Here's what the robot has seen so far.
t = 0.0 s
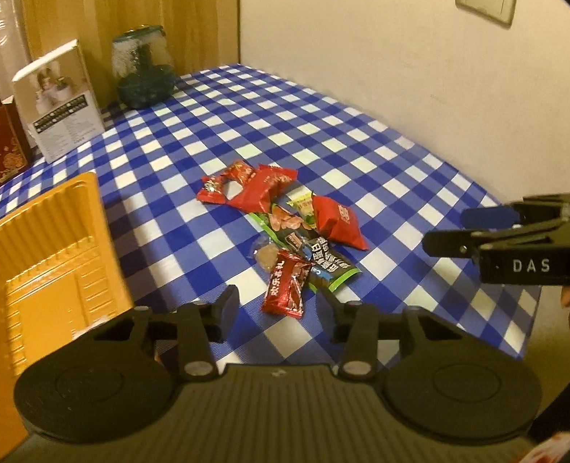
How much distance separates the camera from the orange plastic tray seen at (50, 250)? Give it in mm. About 228 millimeters.
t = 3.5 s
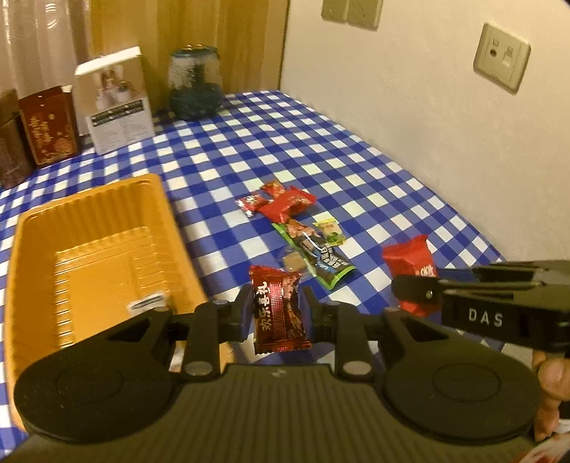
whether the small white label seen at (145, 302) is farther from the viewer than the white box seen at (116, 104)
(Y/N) N.
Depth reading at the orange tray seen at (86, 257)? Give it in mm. About 287 millimeters.
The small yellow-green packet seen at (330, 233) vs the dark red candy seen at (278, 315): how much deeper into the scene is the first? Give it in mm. About 200 millimeters.
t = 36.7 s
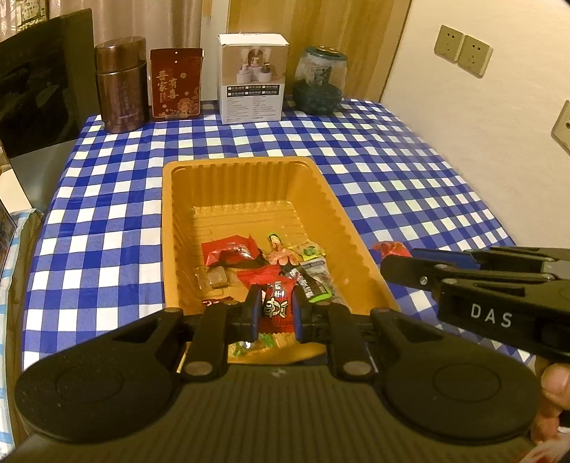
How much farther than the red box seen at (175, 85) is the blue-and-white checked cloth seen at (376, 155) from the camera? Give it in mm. About 87 millimeters.
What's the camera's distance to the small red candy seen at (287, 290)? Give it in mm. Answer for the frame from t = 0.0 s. About 212 millimeters.
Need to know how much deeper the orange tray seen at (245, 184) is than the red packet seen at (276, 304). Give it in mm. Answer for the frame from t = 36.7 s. About 245 millimeters.
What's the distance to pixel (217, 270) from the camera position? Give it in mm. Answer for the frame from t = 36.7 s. About 302 millimeters.
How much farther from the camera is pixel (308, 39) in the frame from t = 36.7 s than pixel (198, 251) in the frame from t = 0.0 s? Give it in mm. 314 millimeters.
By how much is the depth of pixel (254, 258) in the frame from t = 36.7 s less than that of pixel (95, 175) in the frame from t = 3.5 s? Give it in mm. 101 millimeters.
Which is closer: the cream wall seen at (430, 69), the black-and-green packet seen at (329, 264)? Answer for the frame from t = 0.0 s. The black-and-green packet.
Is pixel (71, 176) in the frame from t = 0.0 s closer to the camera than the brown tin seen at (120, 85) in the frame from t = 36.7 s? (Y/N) Y.
